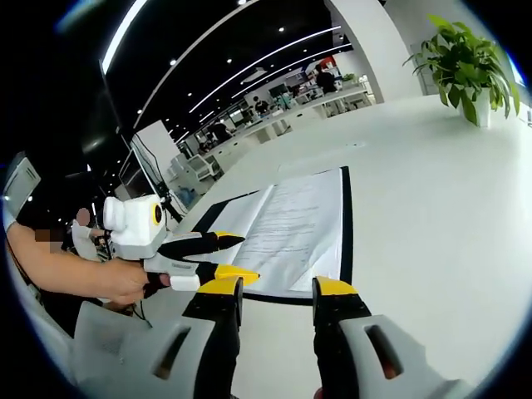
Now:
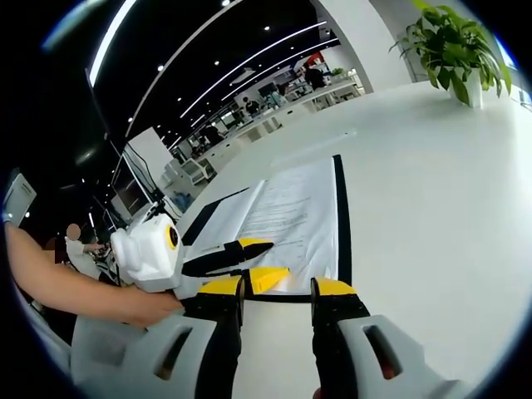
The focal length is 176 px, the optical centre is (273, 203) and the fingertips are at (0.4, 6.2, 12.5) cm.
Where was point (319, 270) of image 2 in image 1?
[322, 274]
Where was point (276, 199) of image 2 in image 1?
[284, 205]
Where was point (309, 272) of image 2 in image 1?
[312, 276]
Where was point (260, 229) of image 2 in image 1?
[267, 233]
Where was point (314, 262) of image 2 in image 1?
[317, 266]
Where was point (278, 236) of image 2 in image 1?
[285, 240]
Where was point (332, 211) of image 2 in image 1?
[338, 220]
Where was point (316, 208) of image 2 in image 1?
[322, 217]
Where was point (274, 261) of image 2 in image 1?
[279, 264]
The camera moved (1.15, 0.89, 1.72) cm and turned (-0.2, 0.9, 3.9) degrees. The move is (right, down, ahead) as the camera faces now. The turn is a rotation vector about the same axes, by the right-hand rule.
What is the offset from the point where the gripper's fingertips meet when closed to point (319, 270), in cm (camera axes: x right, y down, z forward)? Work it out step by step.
Same point in image 1: (322, 274)
Lens distortion: small
Corrected for the turn = (322, 274) rotated by (0.2, -0.9, -3.9) degrees = (324, 270)
Disparity in x = 324 - 319 = 5 px, too small to triangulate
Estimated depth ≈ 17.5 cm
Right of the camera ≈ 5.0 cm
Down from the camera ≈ 7.2 cm
From the fingertips = (right, down, depth) - fingertips = (5.0, 7.2, 17.5) - (0.4, 6.2, 12.5) = (4.6, 1.0, 5.0) cm
Between the fingers? no
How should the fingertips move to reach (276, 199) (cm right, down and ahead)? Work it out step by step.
Same point in image 1: (284, 205)
Lens distortion: small
Corrected for the turn = (284, 205) rotated by (0.2, -0.9, -3.9) degrees = (281, 204)
Disparity in x = 281 - 276 = 5 px, too small to triangulate
Estimated depth ≈ 34.6 cm
Right of the camera = (x - centre x) * depth / focal length = (276 - 273) * 34.6 / 176 = 0.6 cm
Down from the camera = (y - centre y) * depth / focal length = (199 - 203) * 34.6 / 176 = -0.8 cm
From the fingertips = (right, down, depth) - fingertips = (0.6, -0.8, 34.6) - (0.4, 6.2, 12.5) = (0.2, -7.0, 22.1) cm
Between the fingers? no
